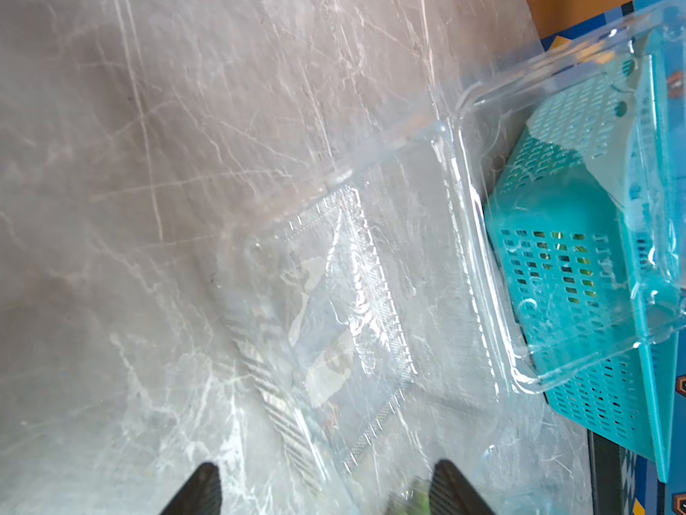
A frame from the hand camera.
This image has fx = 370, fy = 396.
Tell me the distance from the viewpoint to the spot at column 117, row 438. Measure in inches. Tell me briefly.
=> Depth: 4.9 inches.
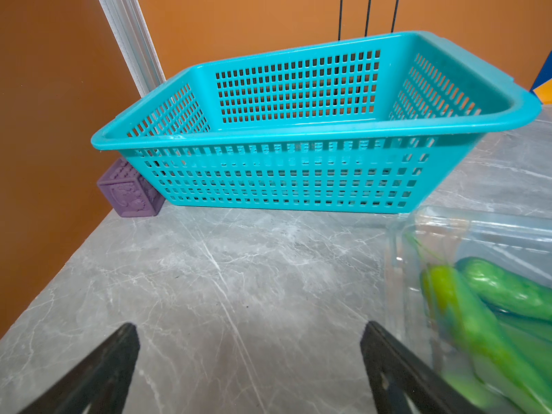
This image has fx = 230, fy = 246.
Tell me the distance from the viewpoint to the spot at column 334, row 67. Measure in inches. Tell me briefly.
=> Depth: 13.9 inches.
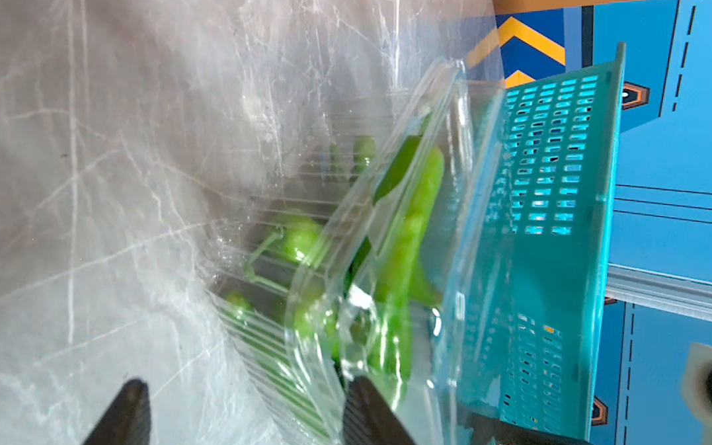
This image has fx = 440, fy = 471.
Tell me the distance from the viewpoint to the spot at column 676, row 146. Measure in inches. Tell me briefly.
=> Depth: 24.9 inches.
